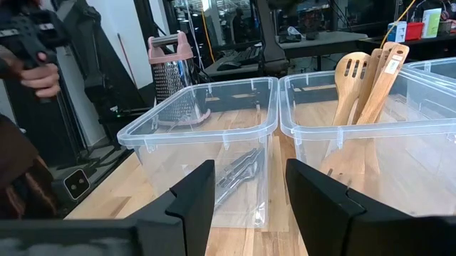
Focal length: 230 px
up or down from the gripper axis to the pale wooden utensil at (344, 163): down
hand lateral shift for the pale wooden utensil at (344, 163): 9 cm right
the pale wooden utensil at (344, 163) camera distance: 20 cm
